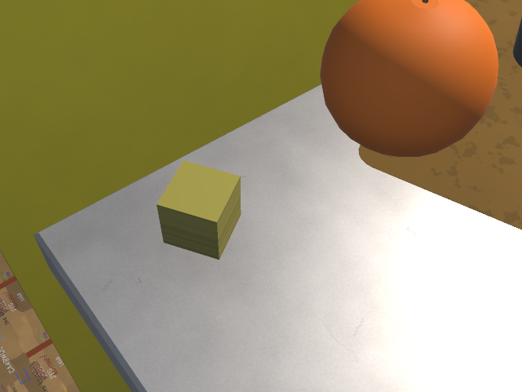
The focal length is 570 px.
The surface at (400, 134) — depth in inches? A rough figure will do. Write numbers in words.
nine inches

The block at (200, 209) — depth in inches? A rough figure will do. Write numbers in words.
nine inches

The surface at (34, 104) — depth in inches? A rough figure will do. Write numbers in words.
sixteen inches

